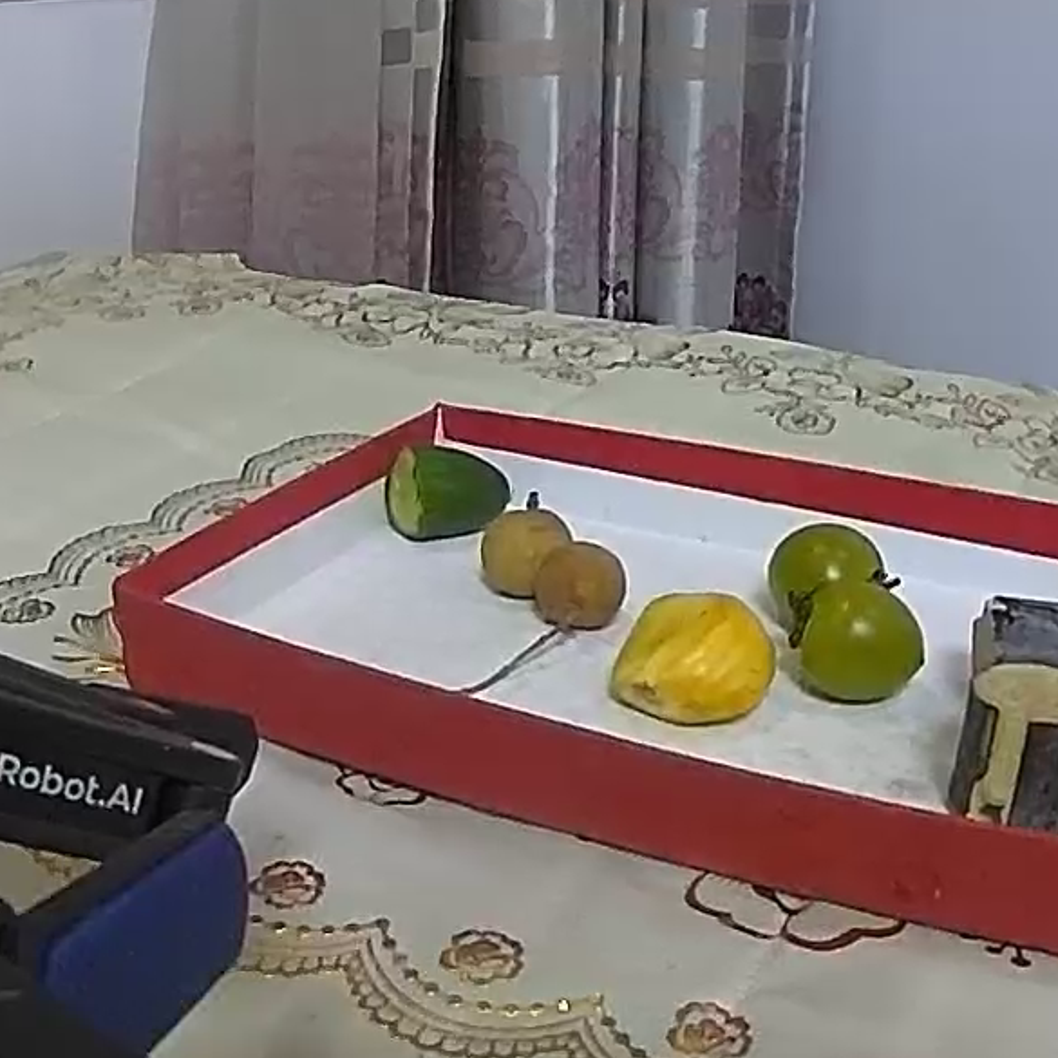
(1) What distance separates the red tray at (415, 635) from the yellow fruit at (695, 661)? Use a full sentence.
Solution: The distance separating the red tray at (415, 635) and the yellow fruit at (695, 661) is roughly 0.097m.
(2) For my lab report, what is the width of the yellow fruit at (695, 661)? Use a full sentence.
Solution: The real-world width of the yellow fruit at (695, 661) is close to 0.043m.
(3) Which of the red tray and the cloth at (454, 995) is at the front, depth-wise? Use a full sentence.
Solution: Checking the red tray against the cloth at (454, 995), the one with less depth is the cloth.
